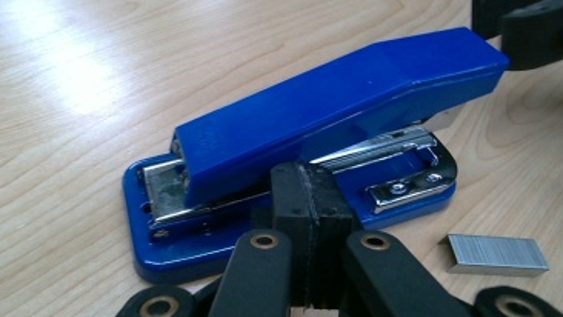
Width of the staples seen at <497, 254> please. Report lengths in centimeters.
About 1.4 centimeters
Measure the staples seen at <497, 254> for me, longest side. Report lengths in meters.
About 0.036 meters
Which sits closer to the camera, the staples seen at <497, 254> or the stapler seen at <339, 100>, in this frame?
The stapler
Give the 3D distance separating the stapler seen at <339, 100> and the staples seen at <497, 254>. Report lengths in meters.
About 0.086 meters
